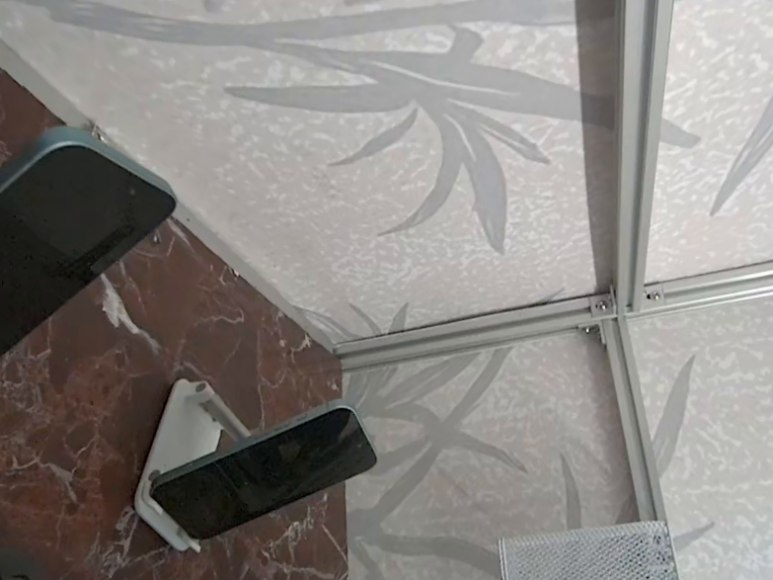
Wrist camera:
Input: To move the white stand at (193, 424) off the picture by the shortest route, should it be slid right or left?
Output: left
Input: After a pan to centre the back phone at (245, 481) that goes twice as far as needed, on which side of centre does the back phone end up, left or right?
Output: right
